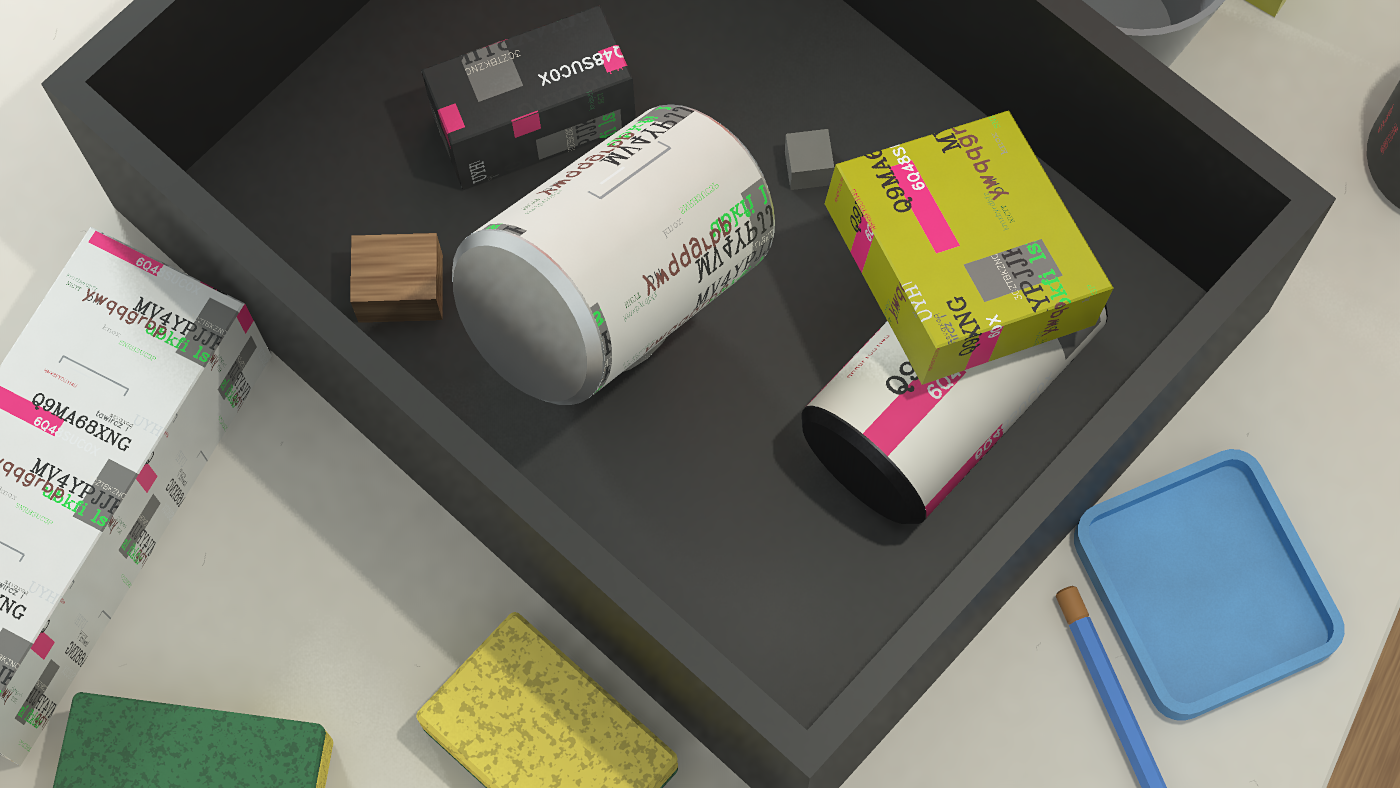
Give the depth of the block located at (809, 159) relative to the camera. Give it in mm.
Roughly 1034 millimeters.
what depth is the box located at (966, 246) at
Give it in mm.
Roughly 929 millimeters.
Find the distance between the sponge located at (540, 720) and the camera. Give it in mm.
Roughly 951 millimeters.
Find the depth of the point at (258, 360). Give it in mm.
Roughly 1016 millimeters.
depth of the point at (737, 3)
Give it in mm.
Roughly 1079 millimeters.
